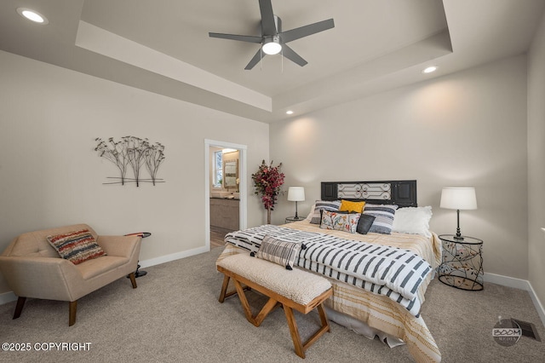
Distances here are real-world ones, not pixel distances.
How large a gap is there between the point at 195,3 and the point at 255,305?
3146 mm

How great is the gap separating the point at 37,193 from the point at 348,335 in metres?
3.73

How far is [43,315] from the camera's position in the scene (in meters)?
2.17

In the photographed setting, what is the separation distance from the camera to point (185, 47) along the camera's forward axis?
2871mm

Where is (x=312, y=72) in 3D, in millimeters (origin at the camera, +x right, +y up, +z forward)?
(634, 1751, 3527)

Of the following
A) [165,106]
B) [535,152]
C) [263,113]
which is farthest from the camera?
[263,113]

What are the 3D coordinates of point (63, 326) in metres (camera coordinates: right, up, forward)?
(-1.90, -1.32, 2.00)

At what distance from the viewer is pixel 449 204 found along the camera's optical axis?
2.67 metres

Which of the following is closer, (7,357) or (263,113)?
(7,357)

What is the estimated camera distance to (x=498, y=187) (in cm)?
273

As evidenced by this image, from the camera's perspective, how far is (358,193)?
12.9 feet

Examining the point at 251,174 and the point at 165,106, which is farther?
the point at 251,174

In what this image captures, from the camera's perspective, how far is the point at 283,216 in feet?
16.7

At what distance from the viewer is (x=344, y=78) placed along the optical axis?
349 cm

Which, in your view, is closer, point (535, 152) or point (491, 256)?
point (535, 152)

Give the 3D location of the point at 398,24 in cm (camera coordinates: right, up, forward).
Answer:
(143, 178, 250)

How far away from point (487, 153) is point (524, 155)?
0.32 meters

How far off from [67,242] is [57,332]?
91cm

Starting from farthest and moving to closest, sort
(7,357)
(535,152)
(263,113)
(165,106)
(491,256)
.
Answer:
(263,113), (165,106), (491,256), (535,152), (7,357)

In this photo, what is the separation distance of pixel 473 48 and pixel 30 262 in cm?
500

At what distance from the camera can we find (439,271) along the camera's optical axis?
3.02 m

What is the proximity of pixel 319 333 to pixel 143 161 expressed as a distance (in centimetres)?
336

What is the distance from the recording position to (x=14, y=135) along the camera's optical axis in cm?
252
